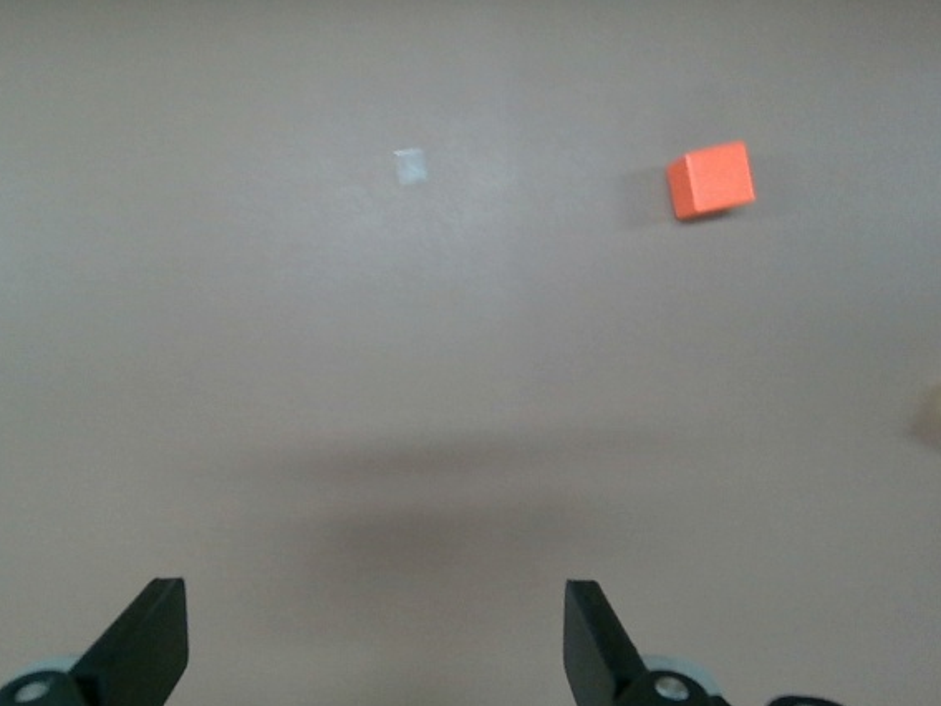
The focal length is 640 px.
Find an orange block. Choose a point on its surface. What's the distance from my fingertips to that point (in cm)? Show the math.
Where the fingertips would meet: at (377, 592), depth ≈ 16.4 cm
Orange block: at (708, 178), depth ≈ 52.1 cm
Forward = object depth - fingertip depth = 52.1 - 16.4 = 35.7 cm
Right of the fingertips ≈ 24.7 cm
Down from the fingertips ≈ -20.3 cm
Total distance = √(forward² + right² + down²) = √(35.7² + 24.7² + (-20.3)²) = 47.9 cm
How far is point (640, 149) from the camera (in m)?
0.567
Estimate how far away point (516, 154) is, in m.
0.572
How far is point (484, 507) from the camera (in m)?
0.600
